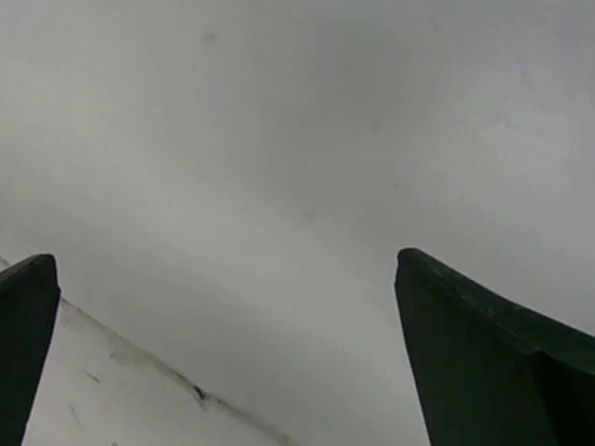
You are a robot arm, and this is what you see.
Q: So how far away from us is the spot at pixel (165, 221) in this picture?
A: 34.1 centimeters
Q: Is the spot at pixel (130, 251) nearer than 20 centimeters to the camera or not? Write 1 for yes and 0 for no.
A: 0
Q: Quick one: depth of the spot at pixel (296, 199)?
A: 32.9 centimeters
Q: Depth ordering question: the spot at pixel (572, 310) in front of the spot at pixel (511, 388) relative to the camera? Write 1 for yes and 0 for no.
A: 0
